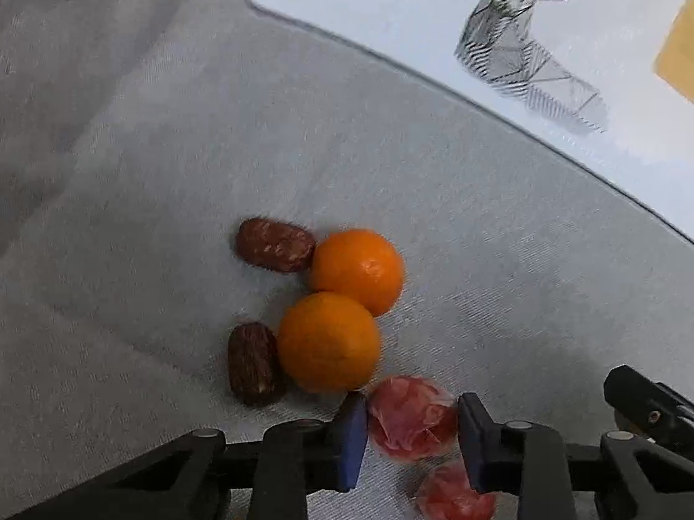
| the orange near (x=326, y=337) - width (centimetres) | 3.8 |
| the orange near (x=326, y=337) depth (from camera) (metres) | 0.162 |
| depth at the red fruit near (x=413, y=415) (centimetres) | 13.9 |
